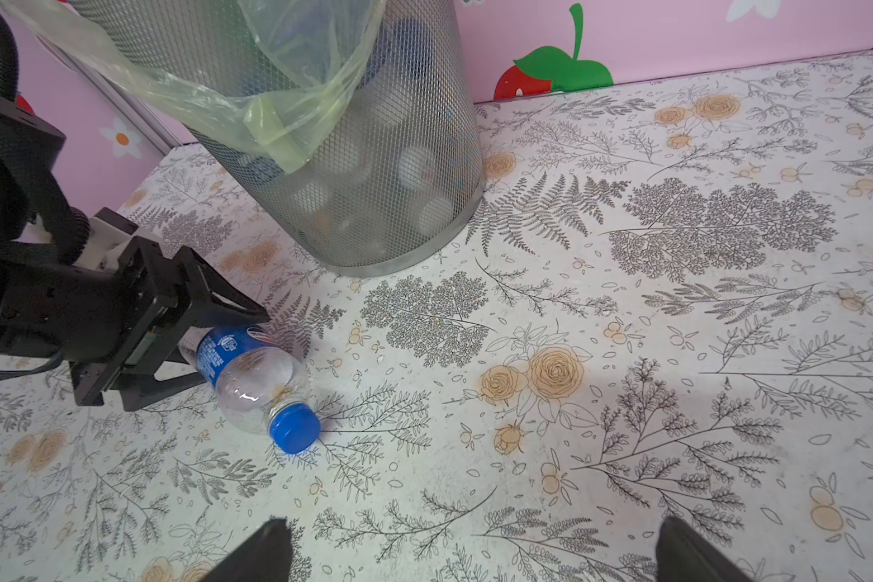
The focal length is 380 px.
What is the lateral distance, with direction, from the gripper tips to the blue-capped bottle seen at <259, 378> (millimeters)?
Left: 157mm
Forward distance along the gripper's axis, fingertips to the blue-capped bottle seen at <259, 378> (millimeters)?
174mm
